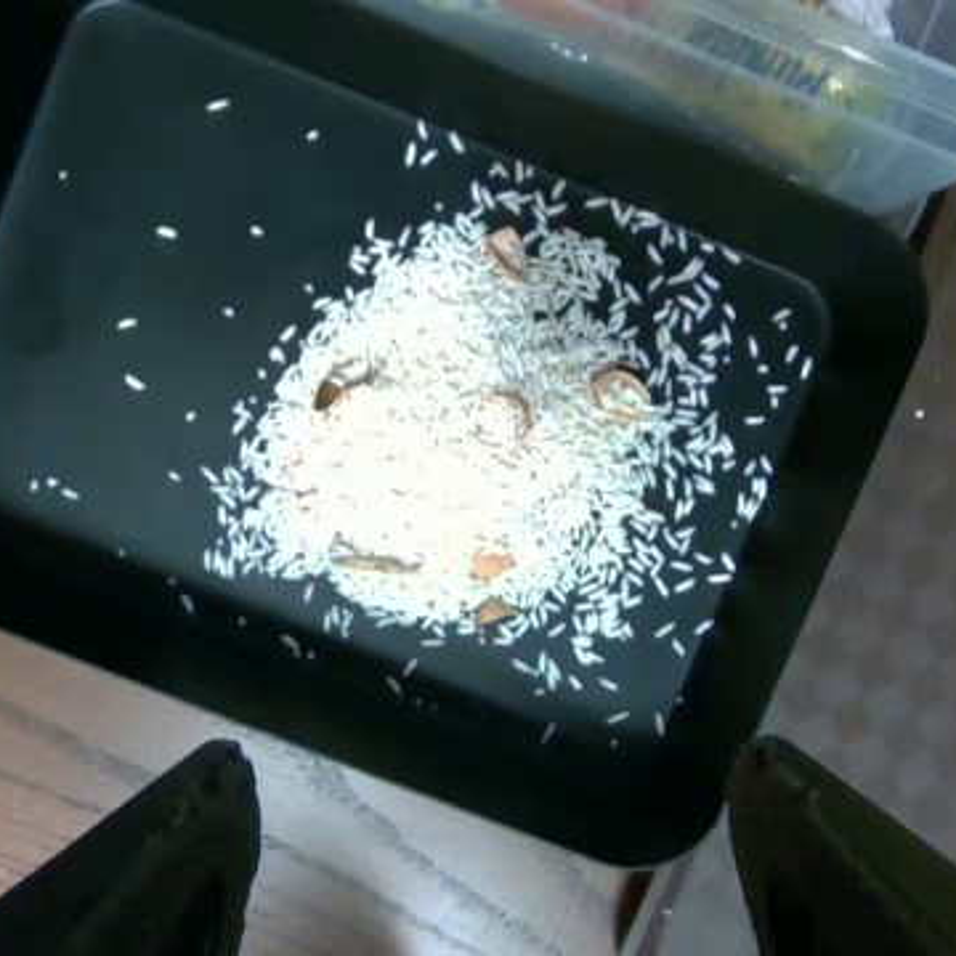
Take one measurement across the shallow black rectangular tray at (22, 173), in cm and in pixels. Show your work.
Real size ~ 18.9 cm
Opposite edges: (216, 709), (472, 59)
Size in pixels = sqrt((472 - 216)**2 + (709 - 59)**2) = 699 px
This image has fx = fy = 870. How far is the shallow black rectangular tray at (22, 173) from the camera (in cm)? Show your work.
Depth = focal length * real size / size in pixels = 870 * 18.9 / 699 = 23.5 cm
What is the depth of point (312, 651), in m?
0.267
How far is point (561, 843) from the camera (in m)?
0.231
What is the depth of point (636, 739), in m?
0.270
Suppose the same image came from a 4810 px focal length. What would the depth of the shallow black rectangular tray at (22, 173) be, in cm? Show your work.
Depth = focal length * real size / size in pixels = 4810 * 18.9 / 699 = 130.1 cm
